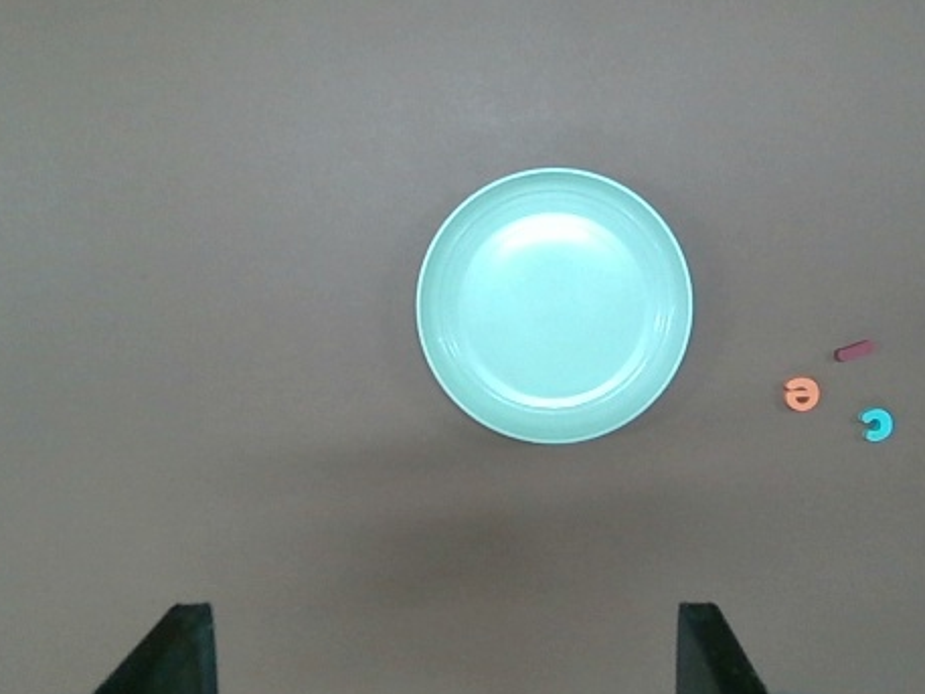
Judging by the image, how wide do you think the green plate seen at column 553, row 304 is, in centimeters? Maybe 19.6 centimeters.
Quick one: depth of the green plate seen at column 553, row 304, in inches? The depth is 22.7 inches.
